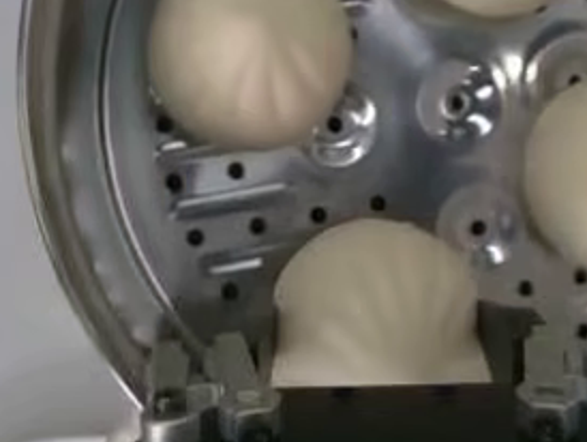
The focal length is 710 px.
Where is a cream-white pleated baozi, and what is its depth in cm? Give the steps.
Position in the image: (251, 41)
Edges: (154, 16), (345, 80)
Span in pixels = √((345 - 154)² + (80 - 16)²) = 201 px
True span ≈ 6.8 cm
Distance = focal length × true span / span in pixels = 710 × 6.8 / 201 = 24.0 cm
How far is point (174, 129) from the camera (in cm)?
27.2
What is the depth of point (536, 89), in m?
0.285
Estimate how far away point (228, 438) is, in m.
0.147
